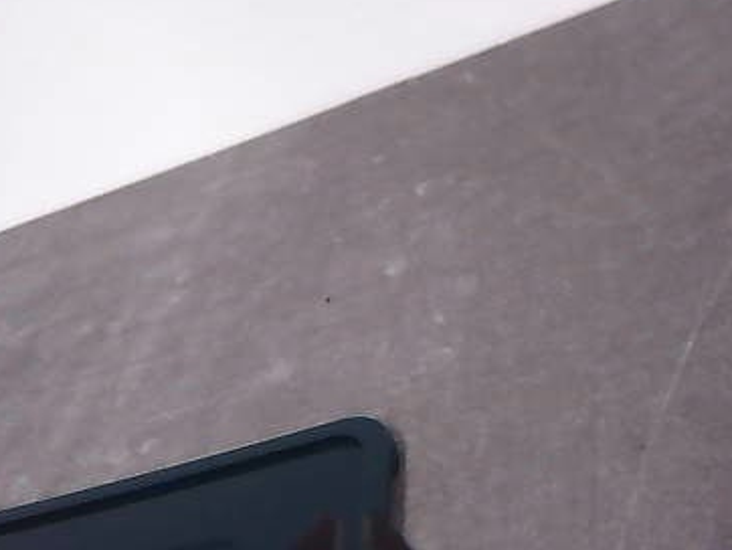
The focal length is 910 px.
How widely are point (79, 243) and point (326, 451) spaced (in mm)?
412

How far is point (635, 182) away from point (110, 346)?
323 millimetres

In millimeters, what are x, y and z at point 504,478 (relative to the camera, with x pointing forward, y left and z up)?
(346, -53, -77)

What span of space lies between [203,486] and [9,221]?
1.705 ft

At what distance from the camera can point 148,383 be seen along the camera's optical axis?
505mm

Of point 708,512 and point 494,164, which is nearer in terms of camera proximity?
point 708,512

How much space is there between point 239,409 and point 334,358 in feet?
0.175

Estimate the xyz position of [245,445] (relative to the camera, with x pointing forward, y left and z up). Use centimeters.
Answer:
(42.1, 5.6, -8.0)

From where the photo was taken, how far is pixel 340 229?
57.1cm

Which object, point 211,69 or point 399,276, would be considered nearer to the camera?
point 399,276

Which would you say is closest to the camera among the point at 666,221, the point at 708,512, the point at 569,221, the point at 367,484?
the point at 708,512

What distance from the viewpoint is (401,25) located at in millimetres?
722

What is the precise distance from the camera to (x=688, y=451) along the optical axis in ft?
1.059

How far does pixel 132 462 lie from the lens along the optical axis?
17.48 inches

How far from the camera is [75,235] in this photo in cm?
75.0

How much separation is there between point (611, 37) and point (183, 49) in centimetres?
33.0

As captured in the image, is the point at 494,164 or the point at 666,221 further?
the point at 494,164

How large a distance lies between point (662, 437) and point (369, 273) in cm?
21.6

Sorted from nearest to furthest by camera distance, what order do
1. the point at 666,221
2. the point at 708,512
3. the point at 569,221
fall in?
the point at 708,512 → the point at 666,221 → the point at 569,221

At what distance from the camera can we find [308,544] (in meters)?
0.109

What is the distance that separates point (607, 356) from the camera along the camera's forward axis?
0.380 meters

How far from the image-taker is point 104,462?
17.87 inches

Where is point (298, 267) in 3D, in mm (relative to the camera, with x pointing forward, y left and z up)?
(551, 41, 4)
